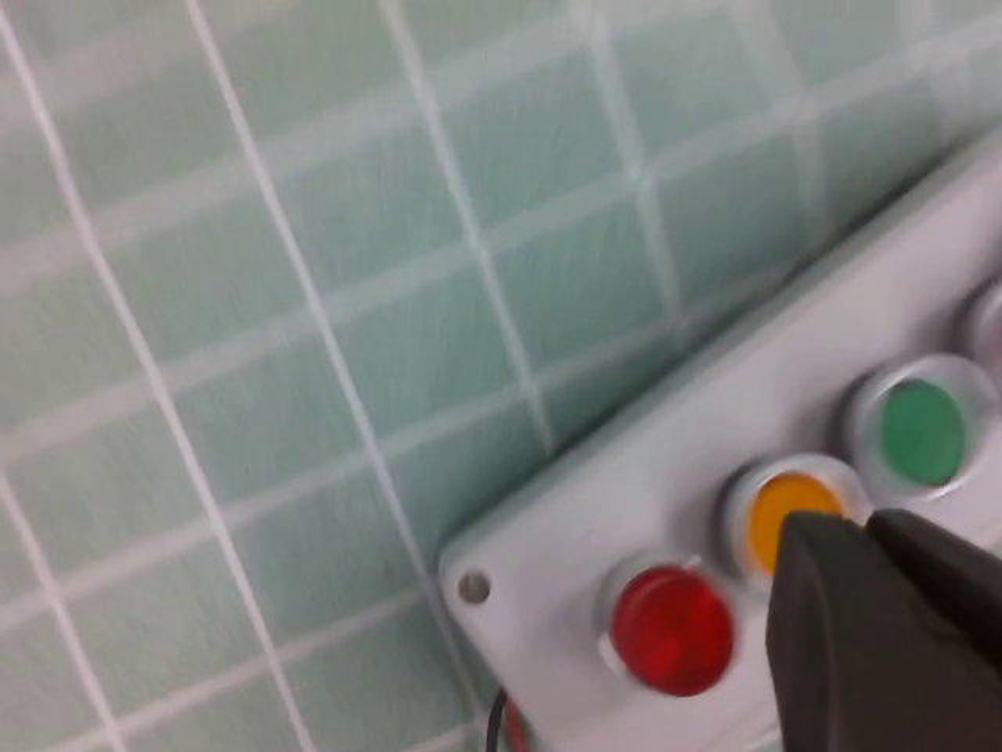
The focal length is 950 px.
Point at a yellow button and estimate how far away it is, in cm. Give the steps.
Position in the image: (791, 492)
Opposite edges: (751, 543), (821, 484)
Size in pixels = √((821 − 751)² + (543 − 484)²) = 92 px
True size ≈ 1.9 cm
Distance = focal length × true size / size in pixels = 950 × 1.9 / 92 = 19.6 cm
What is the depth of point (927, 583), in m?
0.097
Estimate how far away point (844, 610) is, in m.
0.092
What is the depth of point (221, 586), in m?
0.267
